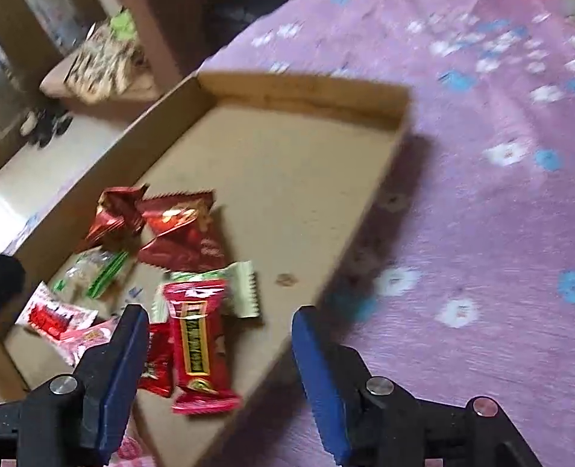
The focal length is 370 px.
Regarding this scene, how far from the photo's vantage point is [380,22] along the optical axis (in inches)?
14.25

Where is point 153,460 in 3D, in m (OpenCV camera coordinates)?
(-0.059, 0.112, 0.146)

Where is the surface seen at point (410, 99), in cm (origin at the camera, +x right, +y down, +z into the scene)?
(8.3, -8.5, 22.2)

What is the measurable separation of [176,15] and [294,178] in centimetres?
124.4

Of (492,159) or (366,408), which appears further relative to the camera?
(492,159)

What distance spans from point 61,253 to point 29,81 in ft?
9.92

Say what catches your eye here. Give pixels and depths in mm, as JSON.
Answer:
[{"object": "shallow cardboard box", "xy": [345, 97], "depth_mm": 258}]

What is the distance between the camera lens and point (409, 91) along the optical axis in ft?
0.73

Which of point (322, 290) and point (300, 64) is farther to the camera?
point (300, 64)

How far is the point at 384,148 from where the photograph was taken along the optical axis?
0.25m

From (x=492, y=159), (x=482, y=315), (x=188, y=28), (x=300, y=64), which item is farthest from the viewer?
(x=188, y=28)

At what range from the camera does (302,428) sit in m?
0.16

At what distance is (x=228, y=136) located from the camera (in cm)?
29.9

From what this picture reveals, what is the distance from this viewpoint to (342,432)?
71mm

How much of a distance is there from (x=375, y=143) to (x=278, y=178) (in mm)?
74

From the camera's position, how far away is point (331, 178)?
244 mm

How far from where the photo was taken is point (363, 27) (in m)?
0.36

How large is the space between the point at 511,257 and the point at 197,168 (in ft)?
0.76
